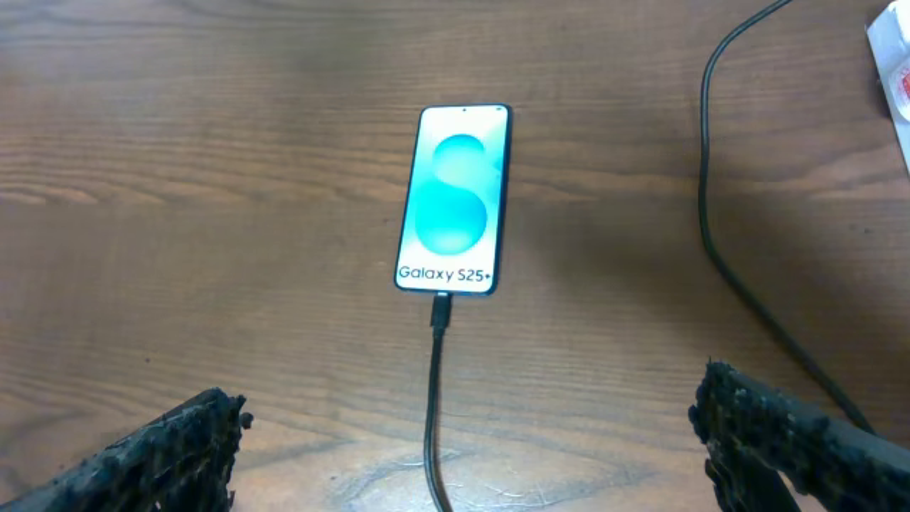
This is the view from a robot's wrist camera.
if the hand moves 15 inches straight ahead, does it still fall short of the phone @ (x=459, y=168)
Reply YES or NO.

NO

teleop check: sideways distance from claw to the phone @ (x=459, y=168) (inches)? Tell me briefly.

Measured sideways from the fingers, the position of the phone @ (x=459, y=168) is 0.2 inches right.

